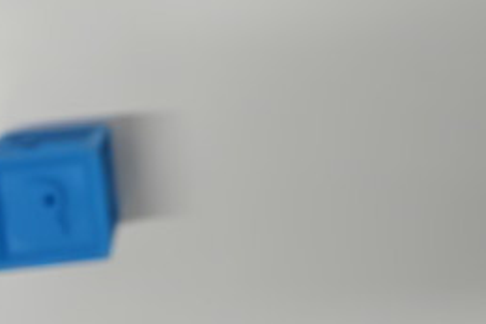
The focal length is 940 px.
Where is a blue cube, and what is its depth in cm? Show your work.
Location: (47, 197)
Opposite edges: (42, 128), (56, 262)
Span in pixels = sqrt((56 - 42)**2 + (262 - 128)**2) = 135 px
True span ~ 6.5 cm
Depth = focal length * true span / span in pixels = 940 * 6.5 / 135 = 45.3 cm
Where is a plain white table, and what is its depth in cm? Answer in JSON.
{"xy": [427, 23], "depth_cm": 46.6}
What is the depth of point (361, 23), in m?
0.46
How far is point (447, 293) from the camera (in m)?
0.49
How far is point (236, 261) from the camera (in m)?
0.48
